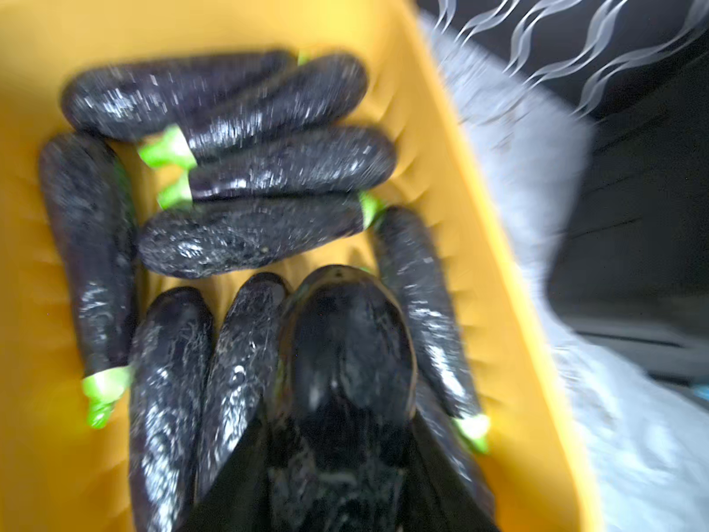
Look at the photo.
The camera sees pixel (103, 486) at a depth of 6.1 in.
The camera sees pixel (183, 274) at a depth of 6.6 in.
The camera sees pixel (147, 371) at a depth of 5.9 in.
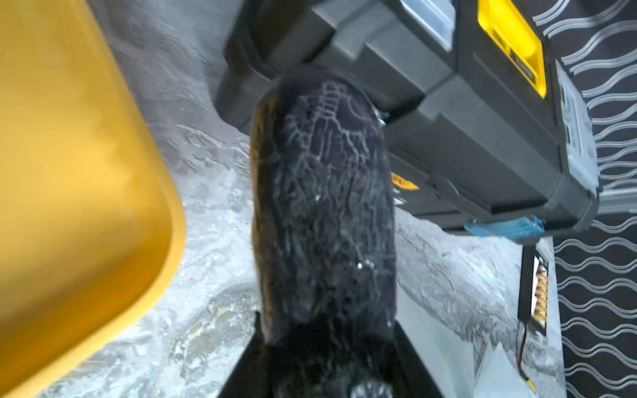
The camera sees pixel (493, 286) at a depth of 19.4 in.
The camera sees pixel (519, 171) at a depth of 9.2 in.
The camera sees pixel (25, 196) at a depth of 7.8 in.
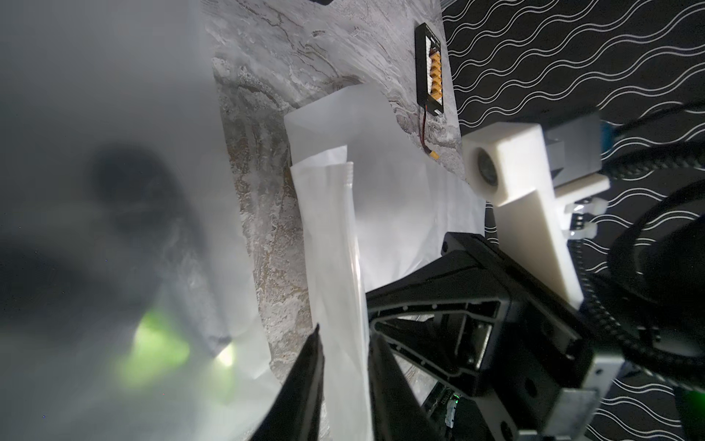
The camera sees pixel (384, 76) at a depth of 14.7 in.
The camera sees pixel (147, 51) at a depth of 6.7 in.
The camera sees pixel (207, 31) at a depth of 7.9 in.
